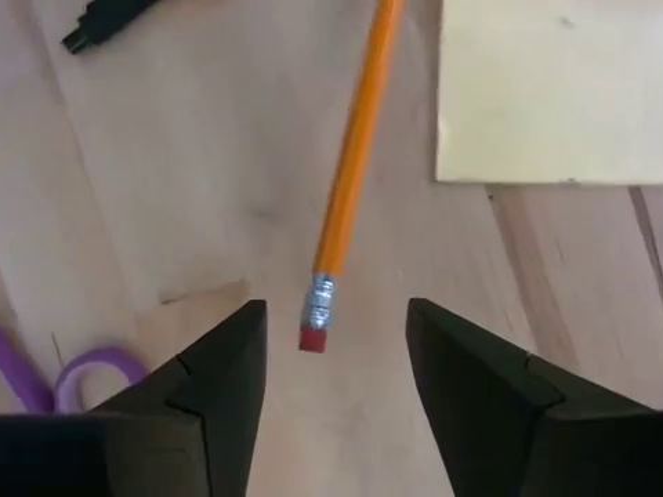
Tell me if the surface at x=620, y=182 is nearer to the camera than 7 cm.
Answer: no
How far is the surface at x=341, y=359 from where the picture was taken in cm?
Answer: 15.5 cm
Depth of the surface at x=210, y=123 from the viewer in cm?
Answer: 15.5 cm
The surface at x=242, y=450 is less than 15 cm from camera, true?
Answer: yes
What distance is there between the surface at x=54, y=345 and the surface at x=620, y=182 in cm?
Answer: 20.3 cm
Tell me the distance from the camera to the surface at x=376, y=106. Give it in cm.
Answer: 15.0 cm
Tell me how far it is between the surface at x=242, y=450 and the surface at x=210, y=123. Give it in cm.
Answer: 11.4 cm
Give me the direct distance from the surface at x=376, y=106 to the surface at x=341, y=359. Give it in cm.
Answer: 8.6 cm
